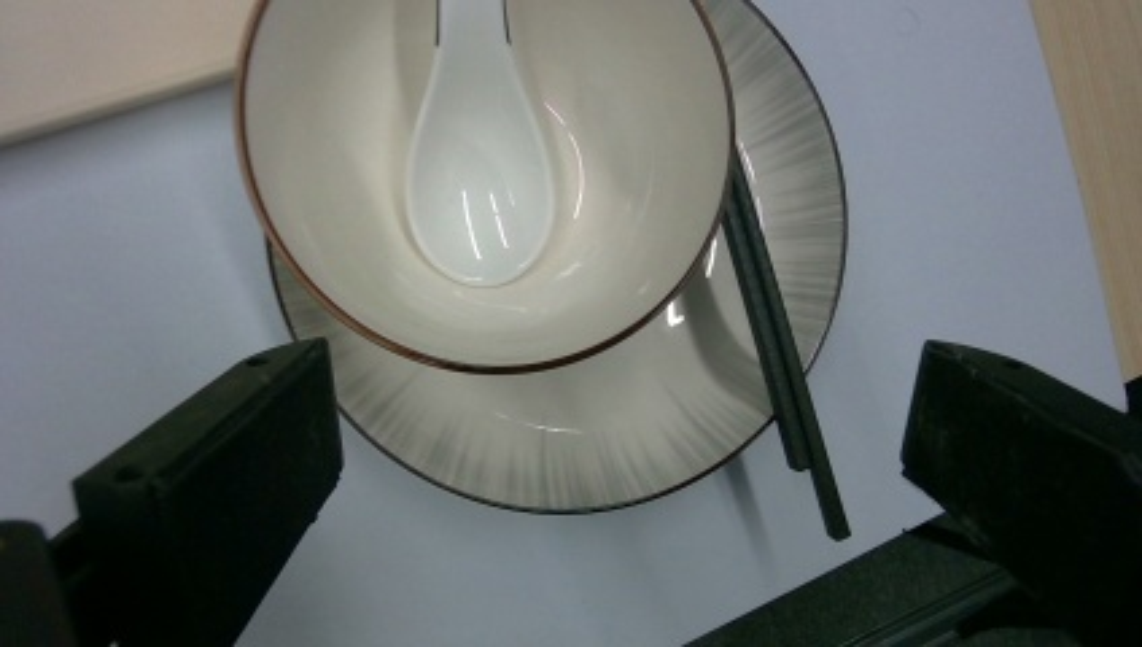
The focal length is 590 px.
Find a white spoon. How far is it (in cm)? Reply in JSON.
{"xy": [478, 190], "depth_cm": 17.5}
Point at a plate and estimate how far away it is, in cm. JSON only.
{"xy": [709, 378], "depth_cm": 20.8}
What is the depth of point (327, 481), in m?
0.086
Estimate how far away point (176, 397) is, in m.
0.192
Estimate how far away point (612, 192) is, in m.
0.184
